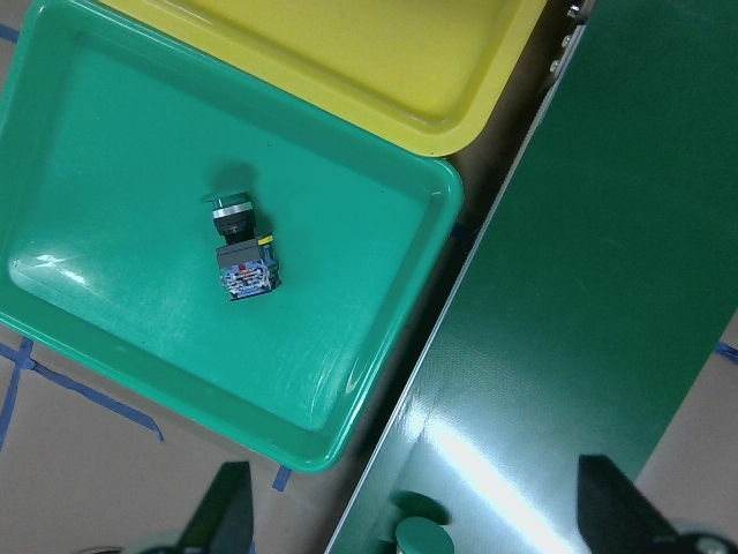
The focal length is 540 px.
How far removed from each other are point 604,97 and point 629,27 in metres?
0.039

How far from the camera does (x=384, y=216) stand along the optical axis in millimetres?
389

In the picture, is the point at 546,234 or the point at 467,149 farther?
the point at 467,149

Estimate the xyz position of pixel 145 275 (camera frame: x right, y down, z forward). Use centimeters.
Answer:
(-17.5, -0.1, 41.6)

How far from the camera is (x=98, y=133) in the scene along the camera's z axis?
1.324 ft

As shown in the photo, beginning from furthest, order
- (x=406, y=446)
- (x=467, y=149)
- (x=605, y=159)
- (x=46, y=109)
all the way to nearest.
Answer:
(x=46, y=109), (x=467, y=149), (x=406, y=446), (x=605, y=159)

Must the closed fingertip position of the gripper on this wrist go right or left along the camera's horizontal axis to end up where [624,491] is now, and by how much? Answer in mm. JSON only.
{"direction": "right", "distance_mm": 46}

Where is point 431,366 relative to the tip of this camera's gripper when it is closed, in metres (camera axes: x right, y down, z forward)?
(0.026, -0.002, 0.176)

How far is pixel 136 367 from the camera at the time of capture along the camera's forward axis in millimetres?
414

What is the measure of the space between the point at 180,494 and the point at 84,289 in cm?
18.4

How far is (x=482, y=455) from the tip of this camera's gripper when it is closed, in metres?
0.198

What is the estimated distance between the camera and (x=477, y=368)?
0.334 meters

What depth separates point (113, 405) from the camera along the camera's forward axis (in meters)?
0.437

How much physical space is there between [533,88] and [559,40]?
0.114 feet

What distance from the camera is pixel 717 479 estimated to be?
391 mm

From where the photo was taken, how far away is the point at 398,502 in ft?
1.156

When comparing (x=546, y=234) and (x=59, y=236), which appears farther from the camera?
(x=59, y=236)

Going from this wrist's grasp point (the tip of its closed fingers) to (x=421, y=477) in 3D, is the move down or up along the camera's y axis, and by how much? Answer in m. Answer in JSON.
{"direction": "down", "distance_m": 0.072}

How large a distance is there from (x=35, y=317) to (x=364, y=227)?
26.5cm

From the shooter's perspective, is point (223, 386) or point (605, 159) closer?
point (605, 159)

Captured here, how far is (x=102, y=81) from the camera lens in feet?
1.303

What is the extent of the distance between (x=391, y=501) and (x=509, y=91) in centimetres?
28.7

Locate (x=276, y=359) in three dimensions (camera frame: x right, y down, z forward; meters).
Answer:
(-0.074, 0.064, 0.414)

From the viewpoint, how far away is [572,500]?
0.337 meters

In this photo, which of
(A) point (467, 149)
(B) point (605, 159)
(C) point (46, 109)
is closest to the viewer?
(B) point (605, 159)

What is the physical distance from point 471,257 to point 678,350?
0.134 metres

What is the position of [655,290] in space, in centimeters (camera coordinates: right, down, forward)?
(16.7, 0.8, 31.5)
